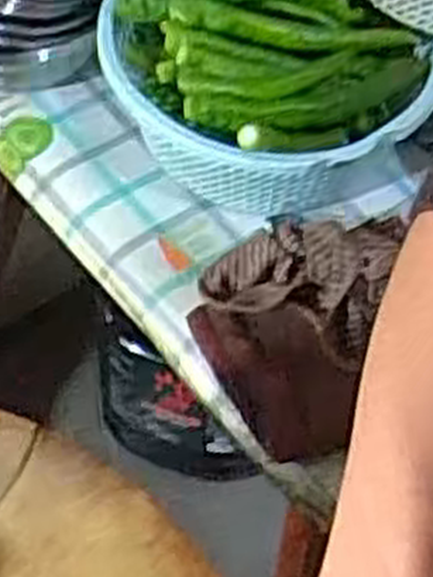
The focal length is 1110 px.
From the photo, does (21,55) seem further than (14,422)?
Yes

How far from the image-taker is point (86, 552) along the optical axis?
1.703 feet

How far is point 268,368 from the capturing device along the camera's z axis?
0.82 meters

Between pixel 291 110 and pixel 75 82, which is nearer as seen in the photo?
pixel 291 110

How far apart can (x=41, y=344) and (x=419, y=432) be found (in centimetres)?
122.8

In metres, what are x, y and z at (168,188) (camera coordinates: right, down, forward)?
(-0.040, -0.082, 0.938)

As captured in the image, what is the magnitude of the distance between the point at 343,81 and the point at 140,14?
16.6 centimetres

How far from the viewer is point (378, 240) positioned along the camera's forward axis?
84.8 centimetres

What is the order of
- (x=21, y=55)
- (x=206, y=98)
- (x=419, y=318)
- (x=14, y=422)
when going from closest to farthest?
(x=419, y=318)
(x=14, y=422)
(x=206, y=98)
(x=21, y=55)

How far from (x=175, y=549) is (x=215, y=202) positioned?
1.483 feet

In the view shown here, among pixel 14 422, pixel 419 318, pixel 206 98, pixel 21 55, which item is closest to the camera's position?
pixel 419 318

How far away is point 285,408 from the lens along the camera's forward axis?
2.673 ft

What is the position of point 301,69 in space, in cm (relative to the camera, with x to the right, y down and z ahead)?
(6.4, -16.3, 86.2)

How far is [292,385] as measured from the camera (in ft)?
2.68

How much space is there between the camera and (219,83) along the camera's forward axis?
846 mm

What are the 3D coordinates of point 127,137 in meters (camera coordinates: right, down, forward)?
(-0.077, -0.128, 0.974)

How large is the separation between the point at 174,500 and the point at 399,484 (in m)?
1.05

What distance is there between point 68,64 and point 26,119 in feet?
0.20

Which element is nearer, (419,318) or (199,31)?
(419,318)

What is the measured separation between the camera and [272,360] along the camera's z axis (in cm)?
82.8

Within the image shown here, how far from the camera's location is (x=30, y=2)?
92.5 cm

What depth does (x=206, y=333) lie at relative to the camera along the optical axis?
85.0 centimetres

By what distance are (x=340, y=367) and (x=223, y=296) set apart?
0.336ft
